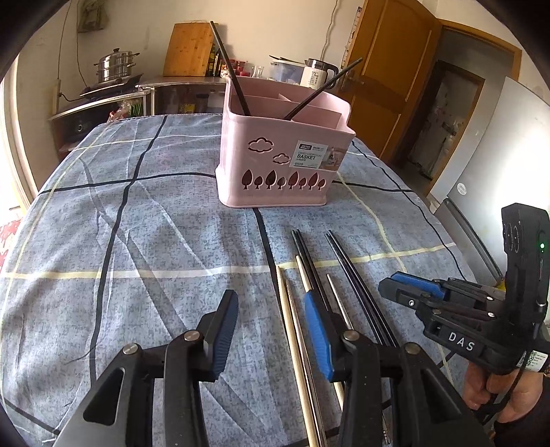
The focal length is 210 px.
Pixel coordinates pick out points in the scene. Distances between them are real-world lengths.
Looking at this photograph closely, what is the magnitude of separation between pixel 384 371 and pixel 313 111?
0.260 m

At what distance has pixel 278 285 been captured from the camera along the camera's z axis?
0.187 metres

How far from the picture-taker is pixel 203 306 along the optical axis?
15.7cm

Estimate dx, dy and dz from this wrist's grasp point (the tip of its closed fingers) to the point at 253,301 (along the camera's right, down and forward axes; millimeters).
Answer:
(-16, 16, 41)

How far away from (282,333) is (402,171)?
133.39 inches

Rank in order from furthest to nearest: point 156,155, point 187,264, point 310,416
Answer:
point 156,155 > point 187,264 > point 310,416

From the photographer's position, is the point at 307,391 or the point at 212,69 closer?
the point at 307,391

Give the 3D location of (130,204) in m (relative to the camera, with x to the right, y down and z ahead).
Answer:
(-0.170, -0.044, 0.208)

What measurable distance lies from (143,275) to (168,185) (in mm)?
132

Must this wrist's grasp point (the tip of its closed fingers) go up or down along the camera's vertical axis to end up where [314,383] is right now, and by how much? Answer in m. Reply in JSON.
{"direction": "down", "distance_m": 0.074}

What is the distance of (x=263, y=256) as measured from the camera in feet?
0.674

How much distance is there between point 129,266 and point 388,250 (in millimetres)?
299

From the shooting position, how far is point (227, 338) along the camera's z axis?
9.0 centimetres

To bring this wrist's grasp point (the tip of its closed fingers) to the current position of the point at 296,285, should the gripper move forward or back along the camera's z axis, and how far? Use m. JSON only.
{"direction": "forward", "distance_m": 0.059}

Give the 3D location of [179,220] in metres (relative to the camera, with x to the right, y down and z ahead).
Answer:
(-0.098, -0.021, 0.207)

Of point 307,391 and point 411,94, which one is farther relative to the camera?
point 411,94

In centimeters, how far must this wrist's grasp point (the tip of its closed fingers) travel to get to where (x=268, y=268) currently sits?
6.8

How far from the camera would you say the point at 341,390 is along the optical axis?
13.1 centimetres

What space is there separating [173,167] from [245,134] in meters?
0.146

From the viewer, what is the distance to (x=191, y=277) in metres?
0.173

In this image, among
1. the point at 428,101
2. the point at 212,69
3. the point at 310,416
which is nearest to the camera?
the point at 310,416

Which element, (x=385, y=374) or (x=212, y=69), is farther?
(x=212, y=69)

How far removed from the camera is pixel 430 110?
204.8 cm

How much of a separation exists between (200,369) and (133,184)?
0.263 m

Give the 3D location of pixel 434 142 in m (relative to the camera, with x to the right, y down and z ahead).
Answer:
(2.767, -1.689, 2.531)

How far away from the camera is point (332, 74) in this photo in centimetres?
94.6

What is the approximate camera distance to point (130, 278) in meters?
0.154
